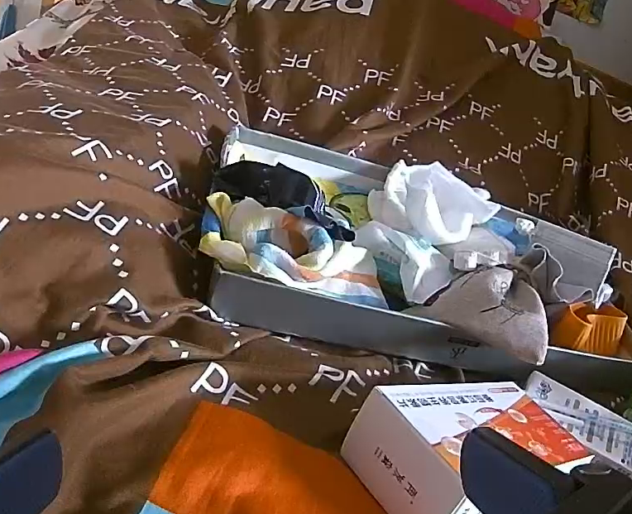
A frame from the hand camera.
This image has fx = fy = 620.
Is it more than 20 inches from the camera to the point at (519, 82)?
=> yep
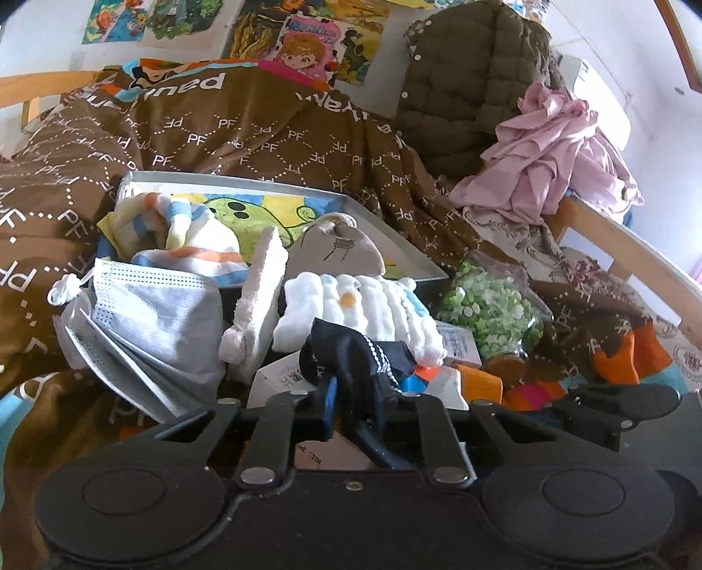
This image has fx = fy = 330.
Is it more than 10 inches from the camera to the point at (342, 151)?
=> yep
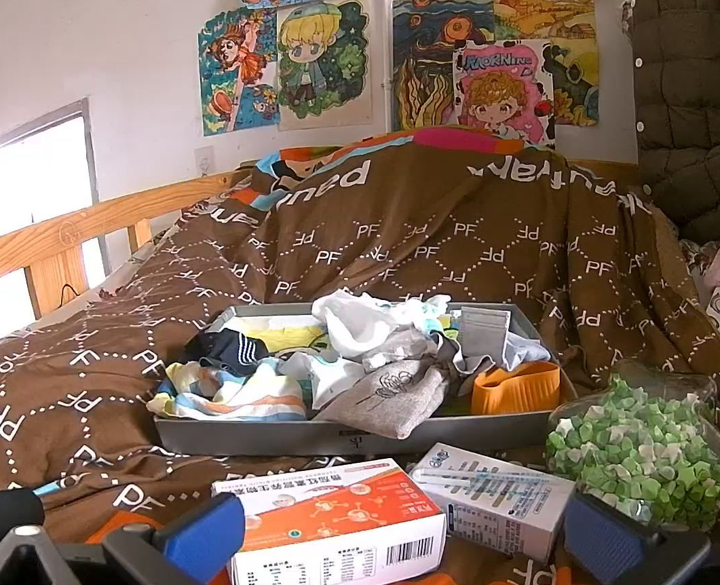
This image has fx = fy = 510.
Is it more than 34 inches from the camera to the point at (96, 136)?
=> yep
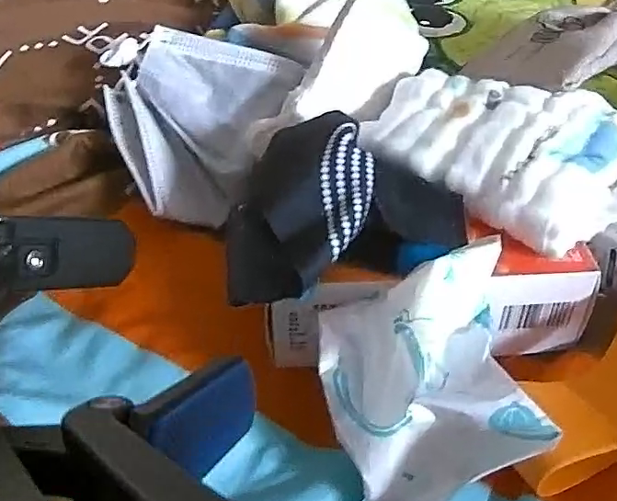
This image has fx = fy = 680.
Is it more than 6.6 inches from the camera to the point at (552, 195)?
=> yep
